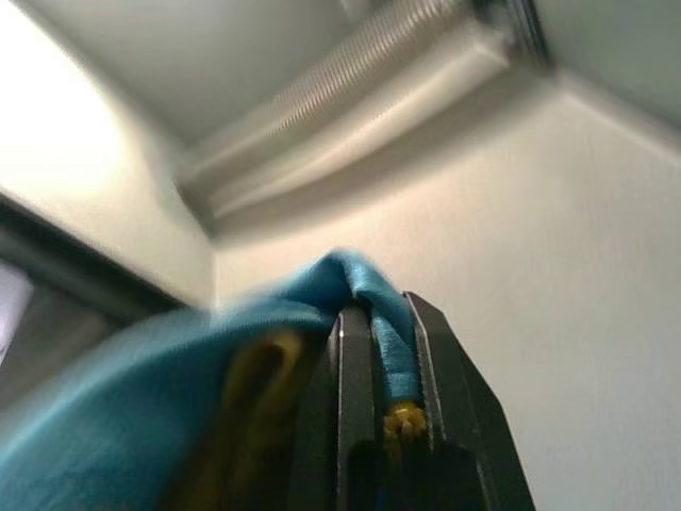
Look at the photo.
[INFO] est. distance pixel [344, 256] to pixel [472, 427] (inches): 2
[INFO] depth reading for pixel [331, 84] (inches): 28
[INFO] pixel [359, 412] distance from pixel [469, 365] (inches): 1
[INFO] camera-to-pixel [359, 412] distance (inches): 3
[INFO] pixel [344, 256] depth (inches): 4
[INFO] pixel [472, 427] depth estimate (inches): 3
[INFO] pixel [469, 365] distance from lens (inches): 3
